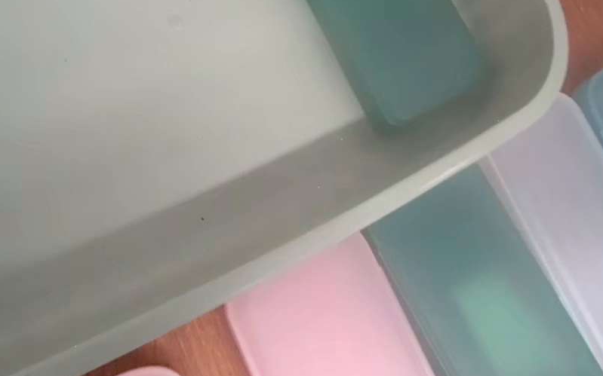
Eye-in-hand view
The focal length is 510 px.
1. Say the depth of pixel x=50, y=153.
around 23.1 centimeters
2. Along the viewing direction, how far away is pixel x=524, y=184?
around 29.2 centimeters
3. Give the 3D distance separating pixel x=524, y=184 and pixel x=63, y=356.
around 24.4 centimeters
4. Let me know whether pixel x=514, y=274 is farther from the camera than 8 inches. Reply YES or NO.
YES
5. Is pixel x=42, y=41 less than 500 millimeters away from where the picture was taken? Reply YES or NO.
YES
